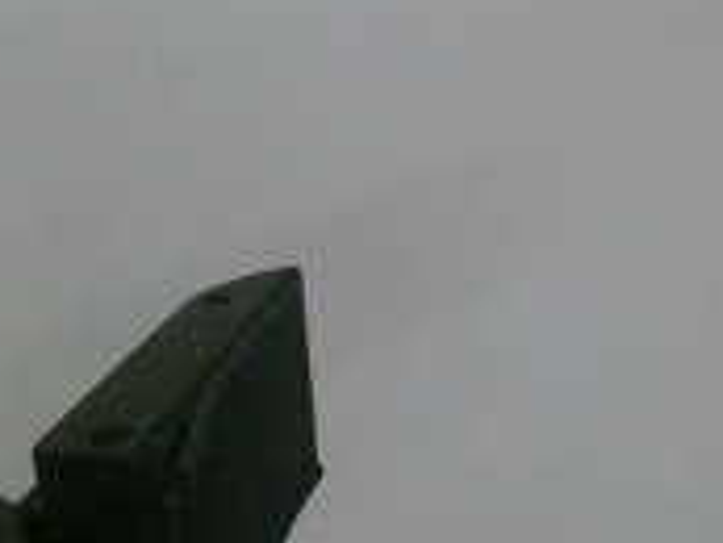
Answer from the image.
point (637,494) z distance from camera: 8.3 inches
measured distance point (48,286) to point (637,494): 5.6 inches
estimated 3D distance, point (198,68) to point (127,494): 7.5 inches
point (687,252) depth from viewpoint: 9.7 inches
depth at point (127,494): 2.8 inches
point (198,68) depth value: 9.7 inches
